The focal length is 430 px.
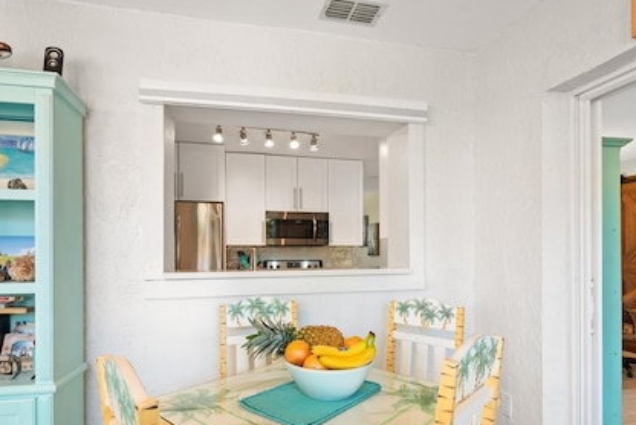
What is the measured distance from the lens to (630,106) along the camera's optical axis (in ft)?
12.4

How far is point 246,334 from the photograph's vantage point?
6.59 ft

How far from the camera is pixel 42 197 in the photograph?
1.73m

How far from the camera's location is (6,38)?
2.14 meters

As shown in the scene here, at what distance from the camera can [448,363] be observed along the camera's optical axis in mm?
1034

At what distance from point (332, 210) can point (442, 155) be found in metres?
2.54

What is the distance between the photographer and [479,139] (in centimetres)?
268

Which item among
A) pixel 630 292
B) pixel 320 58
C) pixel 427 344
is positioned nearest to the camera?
pixel 427 344

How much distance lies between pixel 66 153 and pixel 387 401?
5.57 feet

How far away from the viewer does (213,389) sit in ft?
5.19

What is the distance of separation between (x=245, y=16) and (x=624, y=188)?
553 centimetres

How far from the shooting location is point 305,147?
16.1 feet

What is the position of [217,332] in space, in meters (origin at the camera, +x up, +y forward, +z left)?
(-0.65, 2.26, 0.54)

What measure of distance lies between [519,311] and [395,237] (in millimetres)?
847

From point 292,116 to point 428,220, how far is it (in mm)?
1008

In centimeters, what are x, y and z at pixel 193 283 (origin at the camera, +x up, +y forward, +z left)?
(-38, 224, 66)

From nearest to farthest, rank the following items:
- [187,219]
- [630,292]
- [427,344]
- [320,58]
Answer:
[427,344] → [320,58] → [187,219] → [630,292]

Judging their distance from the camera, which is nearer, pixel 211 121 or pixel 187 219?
pixel 211 121

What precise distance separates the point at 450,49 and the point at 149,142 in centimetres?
184

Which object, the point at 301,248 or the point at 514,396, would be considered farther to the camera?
the point at 301,248

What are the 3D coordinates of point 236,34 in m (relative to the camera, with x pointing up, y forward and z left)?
(0.94, 2.43, 0.44)

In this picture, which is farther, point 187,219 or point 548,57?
point 187,219

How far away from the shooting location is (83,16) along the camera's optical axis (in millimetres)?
2234
